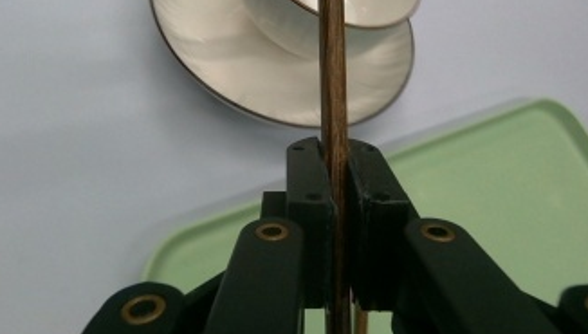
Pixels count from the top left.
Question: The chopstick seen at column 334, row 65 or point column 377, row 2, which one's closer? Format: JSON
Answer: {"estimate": "chopstick seen at column 334, row 65"}

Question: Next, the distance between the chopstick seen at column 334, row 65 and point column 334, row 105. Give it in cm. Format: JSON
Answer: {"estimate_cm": 1.0}

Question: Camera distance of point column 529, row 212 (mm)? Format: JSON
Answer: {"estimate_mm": 299}

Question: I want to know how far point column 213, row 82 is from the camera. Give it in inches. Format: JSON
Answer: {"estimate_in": 9.4}

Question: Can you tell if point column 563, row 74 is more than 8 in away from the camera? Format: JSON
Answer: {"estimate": true}

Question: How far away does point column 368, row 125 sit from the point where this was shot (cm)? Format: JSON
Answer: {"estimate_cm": 28.1}

